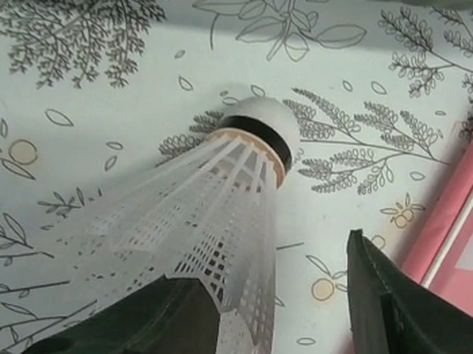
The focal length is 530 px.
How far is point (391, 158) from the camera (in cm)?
20.1
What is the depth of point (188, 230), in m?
0.161
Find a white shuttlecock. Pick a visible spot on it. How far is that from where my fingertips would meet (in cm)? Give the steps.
Where the fingertips would meet: at (284, 250), depth ≈ 14.9 cm
White shuttlecock: at (197, 216), depth ≈ 16.1 cm
Forward = object depth − fingertip depth = 16.1 − 14.9 = 1.2 cm
Right of the fingertips ≈ -2.6 cm
Down from the fingertips ≈ -0.8 cm
Distance = √(forward² + right² + down²) = √(1.2² + (-2.6)² + (-0.8)²) = 3.0 cm
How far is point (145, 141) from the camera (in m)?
0.167
